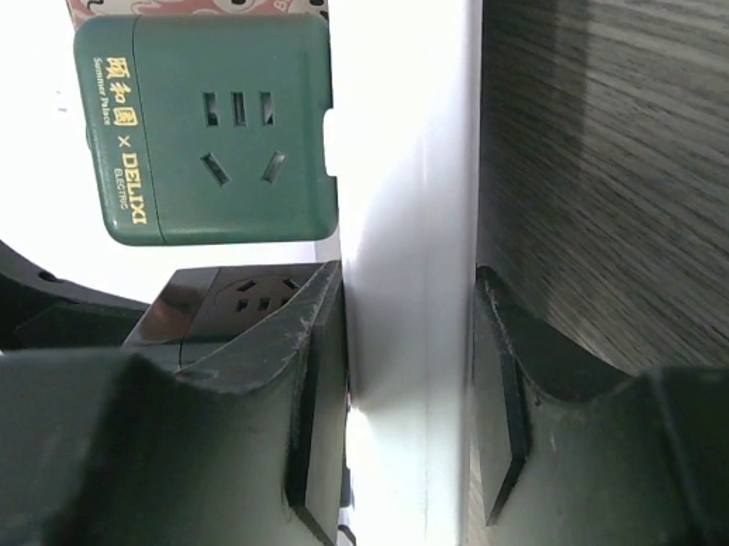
gripper lateral delta to the black plug (meters; use signs: + is right): -0.056
L/R of the green adapter w.r.t. gripper: left
forward distance from the gripper tips along the tool axis to the black plug (meters): 0.006
the green adapter ahead of fingertips along the gripper's axis (meters): 0.011
distance, fingertips to the white power strip (meters): 0.049
